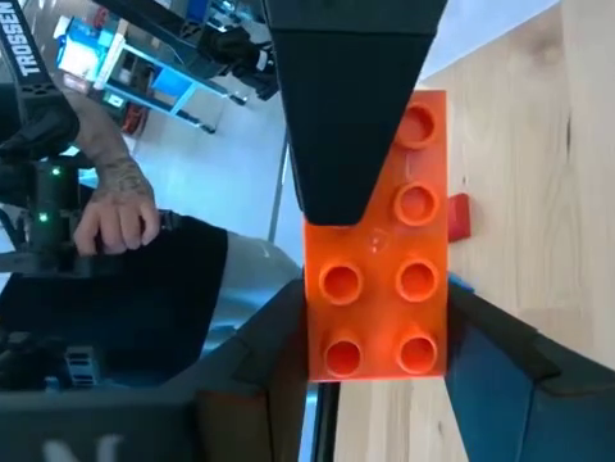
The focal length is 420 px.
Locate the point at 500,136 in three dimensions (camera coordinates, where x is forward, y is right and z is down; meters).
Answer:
(0.333, 0.162, -0.079)

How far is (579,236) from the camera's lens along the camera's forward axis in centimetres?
25.7

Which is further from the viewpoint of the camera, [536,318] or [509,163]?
[509,163]

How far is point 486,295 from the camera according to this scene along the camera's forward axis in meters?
0.302

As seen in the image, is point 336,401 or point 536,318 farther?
point 336,401

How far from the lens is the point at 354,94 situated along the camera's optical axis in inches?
2.58

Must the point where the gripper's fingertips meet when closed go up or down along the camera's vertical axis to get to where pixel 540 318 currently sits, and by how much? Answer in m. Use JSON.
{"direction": "down", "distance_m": 0.041}

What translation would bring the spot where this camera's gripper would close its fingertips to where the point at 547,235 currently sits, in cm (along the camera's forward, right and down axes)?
(16.7, 14.9, -1.5)

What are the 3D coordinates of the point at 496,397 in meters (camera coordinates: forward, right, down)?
(0.069, 0.033, 0.029)

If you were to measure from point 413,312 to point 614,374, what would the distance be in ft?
0.121

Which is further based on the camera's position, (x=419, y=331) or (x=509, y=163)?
(x=509, y=163)

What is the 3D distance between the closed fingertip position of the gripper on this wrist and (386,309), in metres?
0.021

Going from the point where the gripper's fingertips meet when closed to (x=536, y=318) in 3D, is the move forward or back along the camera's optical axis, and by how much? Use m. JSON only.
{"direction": "forward", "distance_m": 0.158}

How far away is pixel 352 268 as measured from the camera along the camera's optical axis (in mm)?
85

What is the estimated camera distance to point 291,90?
6.5 cm

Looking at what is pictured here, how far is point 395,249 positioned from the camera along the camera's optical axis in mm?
86

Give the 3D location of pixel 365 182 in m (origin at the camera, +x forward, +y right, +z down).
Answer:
(0.077, 0.011, -0.009)

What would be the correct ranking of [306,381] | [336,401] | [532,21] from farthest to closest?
[336,401], [532,21], [306,381]

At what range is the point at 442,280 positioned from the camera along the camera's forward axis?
0.280 ft

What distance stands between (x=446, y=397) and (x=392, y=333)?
257mm

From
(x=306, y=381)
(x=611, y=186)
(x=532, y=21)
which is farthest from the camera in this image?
(x=532, y=21)

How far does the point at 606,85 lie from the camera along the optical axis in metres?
0.269

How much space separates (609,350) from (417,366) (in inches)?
8.22

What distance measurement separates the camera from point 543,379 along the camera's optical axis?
0.190ft

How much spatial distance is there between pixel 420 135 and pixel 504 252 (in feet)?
0.825

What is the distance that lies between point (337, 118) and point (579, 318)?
24.9cm
